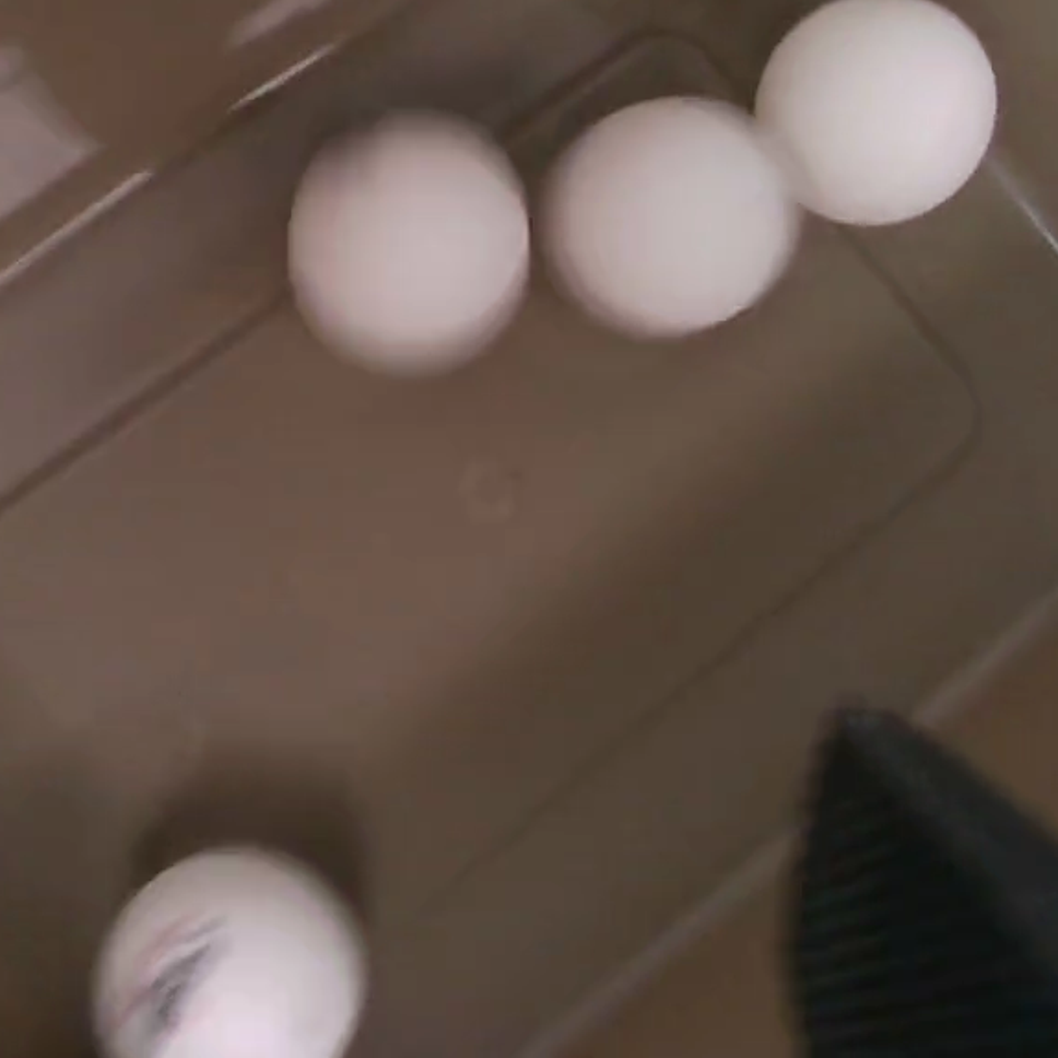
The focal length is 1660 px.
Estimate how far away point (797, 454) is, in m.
0.304
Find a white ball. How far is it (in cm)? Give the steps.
Position in the image: (881, 93)
Opposite edges: (831, 4), (933, 207)
Span in the image = √((933 - 831)² + (207 - 4)²) = 227 px
Real span ≈ 3.8 cm
Distance = focal length × real span / span in the image = 1660 × 3.8 / 227 = 27.8 cm
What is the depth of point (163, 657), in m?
0.277
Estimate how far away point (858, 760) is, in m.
0.106
